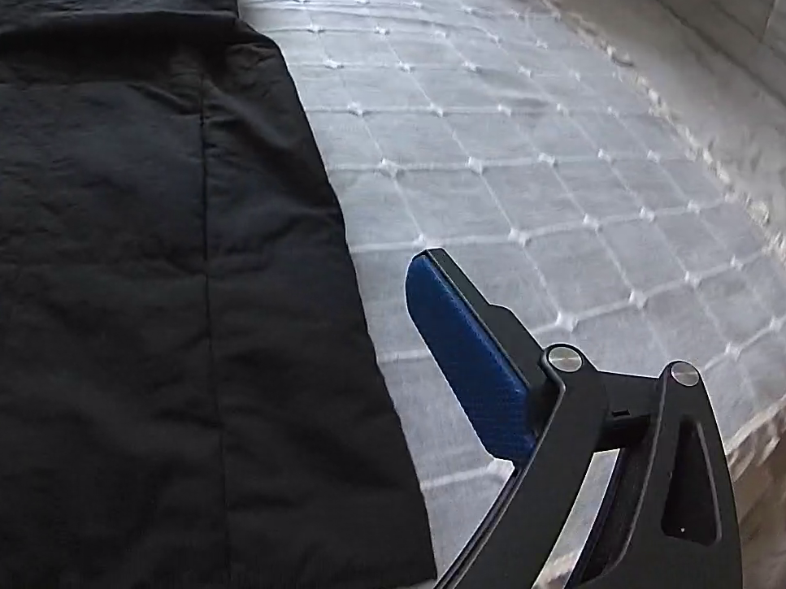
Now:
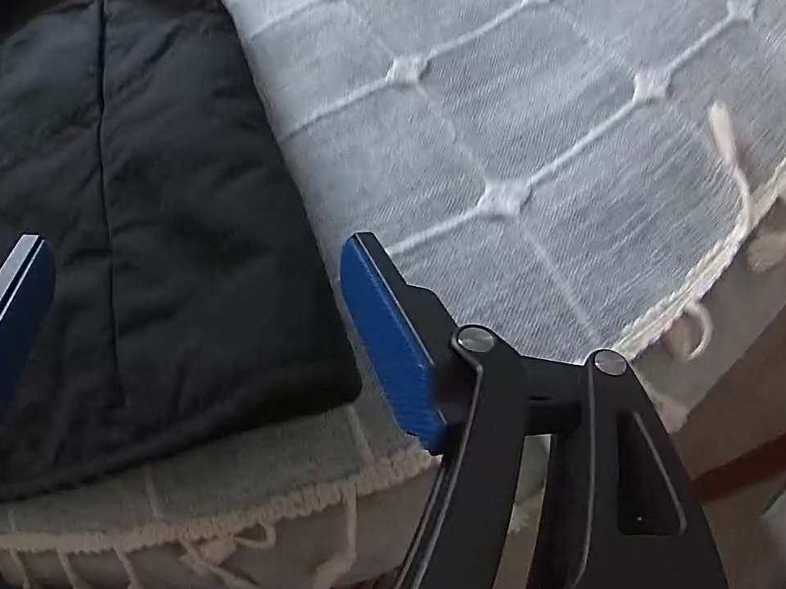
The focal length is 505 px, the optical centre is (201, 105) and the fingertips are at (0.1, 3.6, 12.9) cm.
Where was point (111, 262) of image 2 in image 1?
[222, 437]
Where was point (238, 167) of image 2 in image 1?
[376, 409]
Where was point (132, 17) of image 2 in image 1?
[241, 164]
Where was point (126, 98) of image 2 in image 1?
[239, 268]
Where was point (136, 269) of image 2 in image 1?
[251, 453]
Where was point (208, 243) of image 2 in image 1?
[339, 462]
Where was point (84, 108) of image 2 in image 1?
[186, 249]
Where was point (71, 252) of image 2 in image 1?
[168, 407]
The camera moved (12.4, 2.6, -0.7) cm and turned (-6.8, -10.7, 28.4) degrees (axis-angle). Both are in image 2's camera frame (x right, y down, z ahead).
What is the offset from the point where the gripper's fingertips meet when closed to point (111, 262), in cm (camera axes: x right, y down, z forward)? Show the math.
In image 1: (222, 437)
Lens distortion: too large to triangulate
Depth ≈ 18.1 cm
Right of the camera ≈ -3.4 cm
Down from the camera ≈ 5.9 cm
Offset = (right, down, depth) − fingertips = (-3.4, 5.9, 18.1) − (0.1, 3.6, 12.9) = (-3.5, 2.3, 5.2) cm
Would the fingertips close on that exact spot? no
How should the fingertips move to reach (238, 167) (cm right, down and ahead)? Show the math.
In image 1: (376, 409)
Lens distortion: too large to triangulate
Depth ≈ 18.1 cm
Right of the camera = (x − centre x) × depth ÷ focal length = (238 − 201) × 18.1 ÷ 505 = 1.3 cm
Down from the camera = (y − centre y) × depth ÷ focal length = (167 − 105) × 18.1 ÷ 505 = 2.2 cm
Offset = (right, down, depth) − fingertips = (1.3, 2.2, 18.1) − (0.1, 3.6, 12.9) = (1.2, -1.4, 5.2) cm
Would the fingertips close on that exact spot? no
